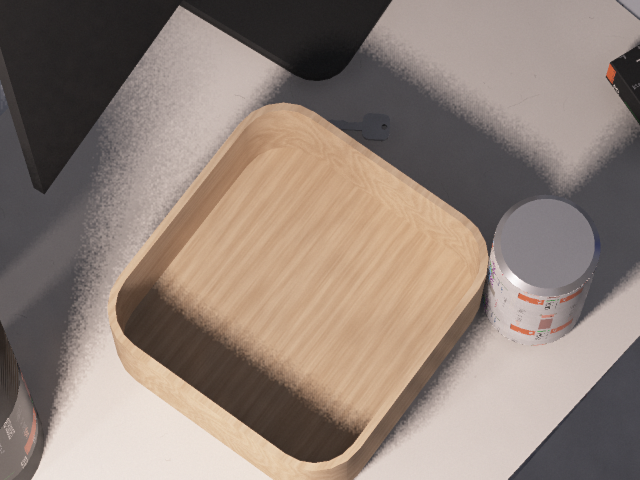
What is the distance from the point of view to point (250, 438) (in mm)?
1675

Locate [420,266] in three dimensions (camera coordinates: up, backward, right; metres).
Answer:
(-0.017, -1.784, 0.066)

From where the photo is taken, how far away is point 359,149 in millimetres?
1732

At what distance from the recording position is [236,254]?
5.859ft

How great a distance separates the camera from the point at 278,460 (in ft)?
5.499

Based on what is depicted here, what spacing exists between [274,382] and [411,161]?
0.585ft

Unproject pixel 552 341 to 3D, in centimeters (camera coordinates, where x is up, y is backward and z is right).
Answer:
(-6.6, -176.4, 15.2)

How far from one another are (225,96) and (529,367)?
0.275 metres

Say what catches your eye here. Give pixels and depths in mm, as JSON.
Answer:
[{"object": "bin", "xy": [298, 296], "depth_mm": 1777}]

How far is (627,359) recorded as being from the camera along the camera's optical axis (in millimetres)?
2539

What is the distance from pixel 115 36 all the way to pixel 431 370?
0.318 metres

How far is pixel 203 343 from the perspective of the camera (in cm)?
176.7

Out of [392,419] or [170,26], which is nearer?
[392,419]

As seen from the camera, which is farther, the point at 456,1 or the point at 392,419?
the point at 456,1

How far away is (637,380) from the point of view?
2.533m

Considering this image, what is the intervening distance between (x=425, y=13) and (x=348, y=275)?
19.5 centimetres

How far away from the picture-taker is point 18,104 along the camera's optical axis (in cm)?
149.9
